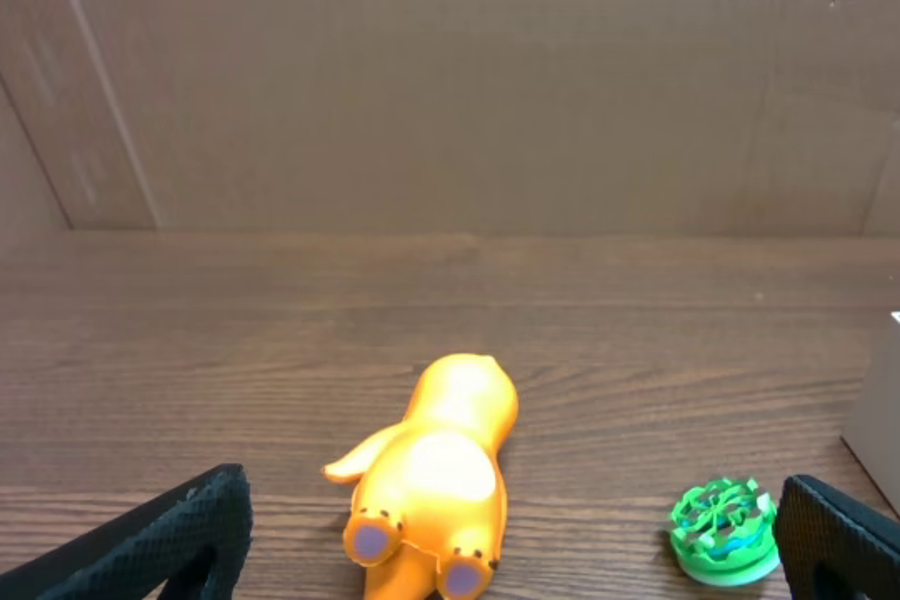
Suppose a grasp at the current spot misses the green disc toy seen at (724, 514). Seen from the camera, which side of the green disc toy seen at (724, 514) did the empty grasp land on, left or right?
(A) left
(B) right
(A)
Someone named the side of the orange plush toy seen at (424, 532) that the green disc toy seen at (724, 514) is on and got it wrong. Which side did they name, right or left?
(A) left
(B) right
(A)
